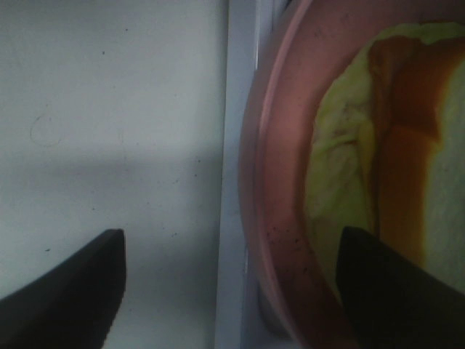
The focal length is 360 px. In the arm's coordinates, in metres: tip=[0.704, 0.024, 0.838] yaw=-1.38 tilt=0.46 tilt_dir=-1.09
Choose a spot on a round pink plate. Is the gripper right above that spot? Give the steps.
Round pink plate: at (280, 182)
Going straight down, the gripper lands at: (158, 182)
Error right in the image ≈ 0.033 m
Error up in the image ≈ 0.014 m
Image right, in the arm's axes = (cos(yaw), sin(yaw)) = (cos(-1.38), sin(-1.38)) = (0.190, -0.982)
Image up, in the arm's axes = (-sin(yaw), cos(yaw)) = (0.982, 0.190)
Move = error right · image right + error up · image up = 0.033 · (0.190, -0.982) + 0.014 · (0.982, 0.190) = (0.020, -0.030) m
Target = tip + move = (0.704, 0.024) + (0.020, -0.030) = (0.724, -0.006) m
Length of the move = √(0.020² + (-0.030)²) = 0.036 m
Lined up (within 0.02 m)? 0.036 ≥ 0.02, so no
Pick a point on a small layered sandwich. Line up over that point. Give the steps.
Small layered sandwich: at (384, 145)
Going straight down, the gripper lands at: (158, 182)
Error right in the image ≈ 0.076 m
Error up in the image ≈ 0.028 m
Image right, in the arm's axes = (cos(yaw), sin(yaw)) = (cos(-1.38), sin(-1.38)) = (0.190, -0.982)
Image up, in the arm's axes = (-sin(yaw), cos(yaw)) = (0.982, 0.190)
Move = error right · image right + error up · image up = 0.076 · (0.190, -0.982) + 0.028 · (0.982, 0.190) = (0.042, -0.069) m
Target = tip + move = (0.704, 0.024) + (0.042, -0.069) = (0.746, -0.045) m
Length of the move = √(0.042² + (-0.069)²) = 0.081 m
Already lined up (within 0.02 m)? 0.081 ≥ 0.02, so no
